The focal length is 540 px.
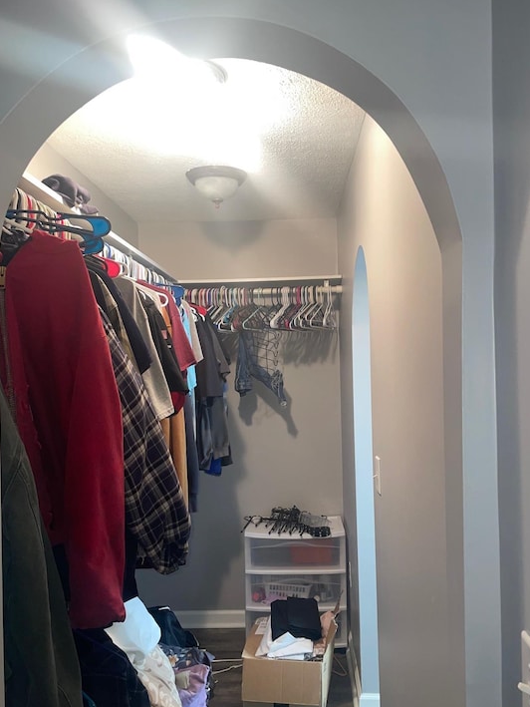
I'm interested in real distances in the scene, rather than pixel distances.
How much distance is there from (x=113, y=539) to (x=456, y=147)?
987mm

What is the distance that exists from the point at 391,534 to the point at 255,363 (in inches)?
66.3

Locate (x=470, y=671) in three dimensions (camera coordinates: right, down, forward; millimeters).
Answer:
(313, 483, 800)

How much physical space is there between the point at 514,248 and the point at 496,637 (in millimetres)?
575

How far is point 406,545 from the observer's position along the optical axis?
135 cm

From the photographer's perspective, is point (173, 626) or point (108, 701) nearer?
point (108, 701)

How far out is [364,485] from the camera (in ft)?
8.08

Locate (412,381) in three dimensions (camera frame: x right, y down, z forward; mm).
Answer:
(345, 66, 1256)

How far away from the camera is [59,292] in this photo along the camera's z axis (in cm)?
121

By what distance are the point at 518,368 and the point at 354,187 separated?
178cm

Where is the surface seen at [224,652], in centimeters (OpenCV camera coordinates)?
(-23, 167, 296)

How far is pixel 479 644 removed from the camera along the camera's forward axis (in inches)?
31.6

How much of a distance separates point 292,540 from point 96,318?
206 centimetres

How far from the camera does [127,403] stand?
129 cm

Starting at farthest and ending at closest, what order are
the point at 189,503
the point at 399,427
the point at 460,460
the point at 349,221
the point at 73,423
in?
1. the point at 349,221
2. the point at 189,503
3. the point at 399,427
4. the point at 73,423
5. the point at 460,460

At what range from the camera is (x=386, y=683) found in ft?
5.47

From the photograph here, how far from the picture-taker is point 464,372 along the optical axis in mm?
816

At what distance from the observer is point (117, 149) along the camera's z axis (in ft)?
7.39

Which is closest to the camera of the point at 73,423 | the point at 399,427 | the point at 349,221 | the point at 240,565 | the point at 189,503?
the point at 73,423

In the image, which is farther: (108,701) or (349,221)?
(349,221)

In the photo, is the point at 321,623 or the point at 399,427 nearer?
the point at 399,427

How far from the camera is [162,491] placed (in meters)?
1.32

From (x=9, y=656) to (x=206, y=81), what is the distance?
5.35 ft
